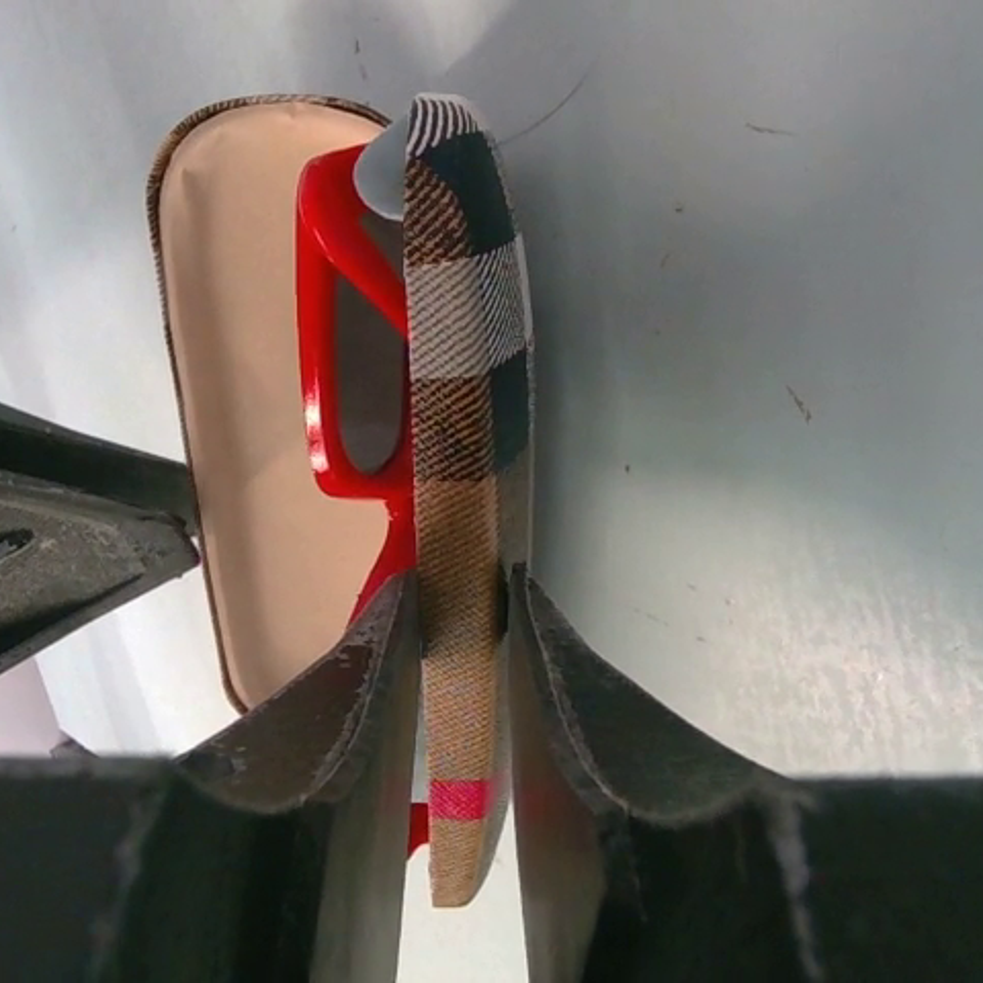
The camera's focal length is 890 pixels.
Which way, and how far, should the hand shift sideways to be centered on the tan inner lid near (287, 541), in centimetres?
Close to 4.2 cm left.
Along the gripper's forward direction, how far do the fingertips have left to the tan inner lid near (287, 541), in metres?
Approximately 0.041 m.
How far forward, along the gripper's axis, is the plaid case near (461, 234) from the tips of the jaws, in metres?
0.022 m along the approach axis.
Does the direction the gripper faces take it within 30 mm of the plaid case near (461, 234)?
no
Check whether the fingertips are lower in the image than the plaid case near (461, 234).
Yes.
